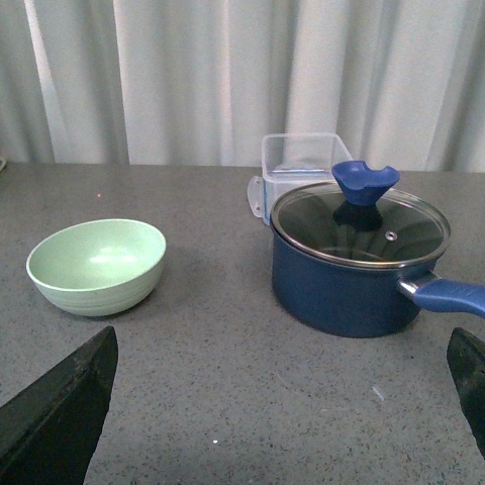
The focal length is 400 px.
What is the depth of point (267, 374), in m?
0.337
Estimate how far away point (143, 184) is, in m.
0.694
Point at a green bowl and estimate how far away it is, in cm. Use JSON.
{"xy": [94, 268], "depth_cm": 44.9}
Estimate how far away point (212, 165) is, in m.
0.783
